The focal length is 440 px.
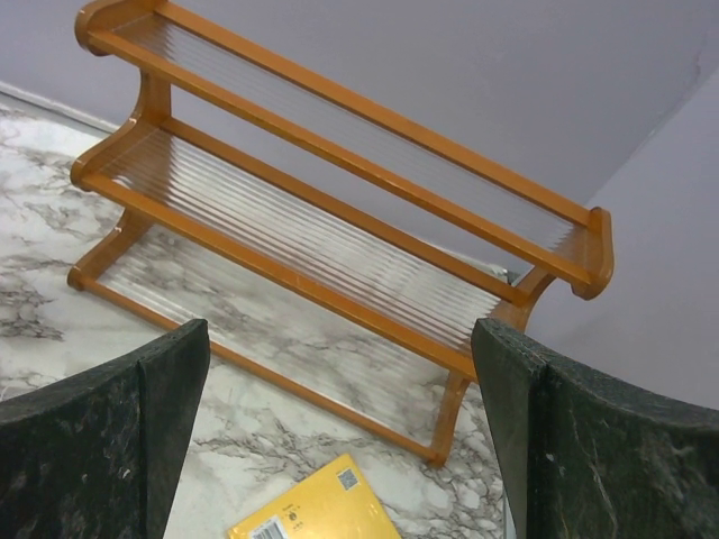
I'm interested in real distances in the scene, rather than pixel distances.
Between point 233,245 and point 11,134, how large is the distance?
465 millimetres

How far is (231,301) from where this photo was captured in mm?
591

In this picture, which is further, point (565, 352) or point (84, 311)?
point (565, 352)

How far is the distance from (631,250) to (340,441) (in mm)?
426

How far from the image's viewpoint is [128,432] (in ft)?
0.31

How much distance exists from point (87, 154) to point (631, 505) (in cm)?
51.4

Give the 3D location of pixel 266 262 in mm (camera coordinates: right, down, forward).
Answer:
(-98, -10, 456)

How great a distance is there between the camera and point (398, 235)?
537mm

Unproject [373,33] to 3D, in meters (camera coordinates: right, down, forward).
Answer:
(0.015, -0.297, 0.547)

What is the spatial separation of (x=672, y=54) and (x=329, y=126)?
407 millimetres

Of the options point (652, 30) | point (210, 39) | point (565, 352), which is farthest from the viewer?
point (565, 352)

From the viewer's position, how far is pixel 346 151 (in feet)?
1.23

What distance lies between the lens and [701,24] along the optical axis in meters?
0.47

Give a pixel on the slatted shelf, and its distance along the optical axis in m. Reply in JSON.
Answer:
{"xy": [336, 202], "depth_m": 0.542}

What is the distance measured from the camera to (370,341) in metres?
0.62

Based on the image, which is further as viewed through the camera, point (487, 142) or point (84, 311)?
point (487, 142)

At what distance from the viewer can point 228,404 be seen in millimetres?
510

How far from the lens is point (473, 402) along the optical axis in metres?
0.61
